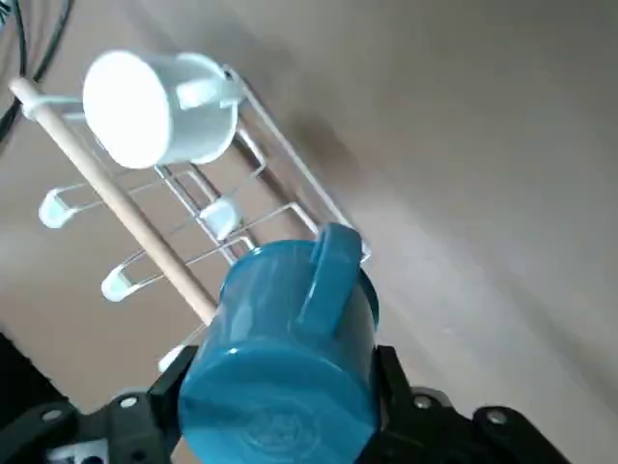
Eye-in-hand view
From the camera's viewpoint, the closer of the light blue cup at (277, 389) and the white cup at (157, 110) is the light blue cup.
